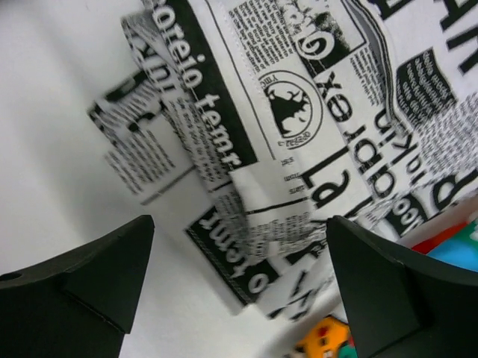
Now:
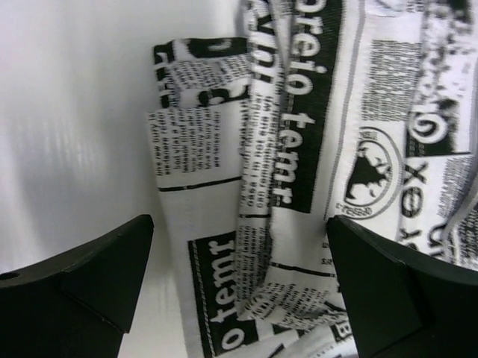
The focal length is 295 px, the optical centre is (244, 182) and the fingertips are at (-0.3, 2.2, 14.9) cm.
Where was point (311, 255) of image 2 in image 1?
[279, 191]
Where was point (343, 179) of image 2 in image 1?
[271, 122]
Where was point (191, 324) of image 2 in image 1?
[221, 288]
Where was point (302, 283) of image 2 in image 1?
[282, 216]
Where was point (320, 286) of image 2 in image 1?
[298, 211]
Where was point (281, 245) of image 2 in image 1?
[249, 195]
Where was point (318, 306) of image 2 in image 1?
[306, 227]
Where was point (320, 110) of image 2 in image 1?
[218, 85]
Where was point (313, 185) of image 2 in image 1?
[248, 140]
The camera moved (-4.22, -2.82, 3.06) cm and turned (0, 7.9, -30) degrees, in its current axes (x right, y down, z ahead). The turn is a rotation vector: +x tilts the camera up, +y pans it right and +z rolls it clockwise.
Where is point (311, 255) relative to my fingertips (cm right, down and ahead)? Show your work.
Match in image 1: (279, 191)
Lens distortion: small
Without the rotation = (279, 191) rotated by (0, -7.9, 30) degrees = (231, 197)
Disparity in x = 231 - 311 = -80 px
Pixels from centre = 231 - 244 = -13 px
Depth = (focal length * move right - pixels from centre * move ahead) / disparity = (295 * (-4.22) - (-13) * 3.06) / (-80) = (-1244.9 - (-39.78)) / (-80) = -1205.12 / (-80) = 15.1 cm
Right of the camera = (x - centre x) * depth / focal length = (311 - 244) * 15.1 / 295 = 3.4 cm
Down from the camera = (y - centre y) * depth / focal length = (255 - 182) * 15.1 / 295 = 3.7 cm
From the fingertips = (right, down, depth) - fingertips = (3.4, 3.7, 15.1) - (-0.3, 2.2, 14.9) = (3.7, 1.5, 0.2) cm
Between the fingers? maybe
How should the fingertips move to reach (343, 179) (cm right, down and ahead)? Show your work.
Match in image 1: (271, 122)
Lens distortion: small
Without the rotation = (271, 122) rotated by (0, -7.9, 30) degrees = (258, 134)
Disparity in x = 258 - 343 = -85 px
Pixels from centre = 258 - 244 = 14 px
Depth = (focal length * move right - pixels from centre * move ahead) / disparity = (295 * (-4.22) - 14 * 3.06) / (-85) = (-1244.9 - 42.84) / (-85) = -1287.74 / (-85) = 15.1 cm
Right of the camera = (x - centre x) * depth / focal length = (343 - 244) * 15.1 / 295 = 5.1 cm
Down from the camera = (y - centre y) * depth / focal length = (179 - 182) * 15.1 / 295 = -0.2 cm
From the fingertips = (right, down, depth) - fingertips = (5.1, -0.2, 15.1) - (-0.3, 2.2, 14.9) = (5.4, -2.4, 0.2) cm
Between the fingers? no
